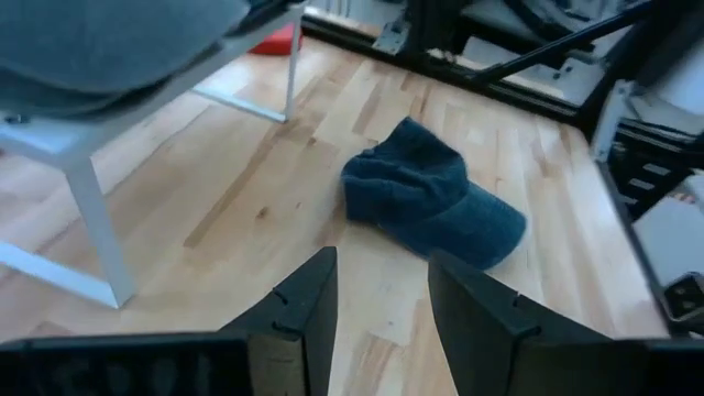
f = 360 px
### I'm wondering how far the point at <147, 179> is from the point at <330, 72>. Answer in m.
They're about 0.401 metres apart.

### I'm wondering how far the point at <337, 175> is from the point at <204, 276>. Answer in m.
They're about 0.210 metres apart.

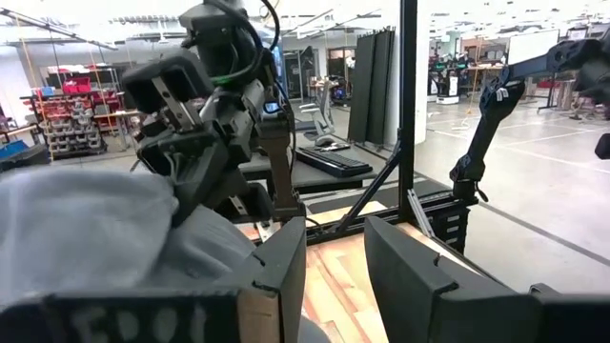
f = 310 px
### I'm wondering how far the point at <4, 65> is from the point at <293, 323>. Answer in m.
They're about 5.679 metres apart.

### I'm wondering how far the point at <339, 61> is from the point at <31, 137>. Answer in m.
They're about 4.450 metres apart.

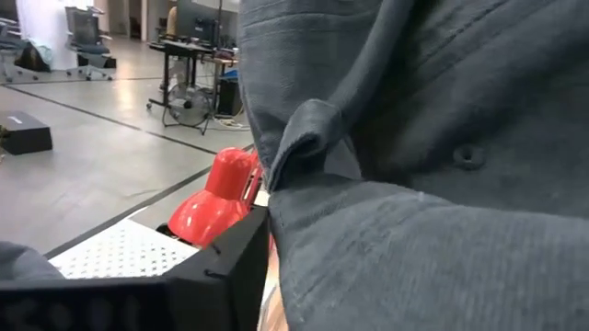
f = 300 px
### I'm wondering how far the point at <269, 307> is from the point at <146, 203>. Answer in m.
They're about 2.072 metres apart.

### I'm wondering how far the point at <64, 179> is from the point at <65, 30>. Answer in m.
They're about 3.226 metres apart.

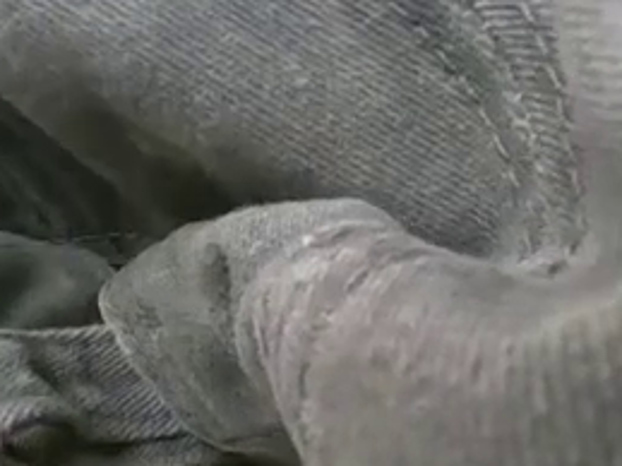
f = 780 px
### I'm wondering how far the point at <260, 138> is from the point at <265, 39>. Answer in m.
They're about 0.010 metres apart.

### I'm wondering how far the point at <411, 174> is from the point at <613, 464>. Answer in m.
They're about 0.036 metres apart.

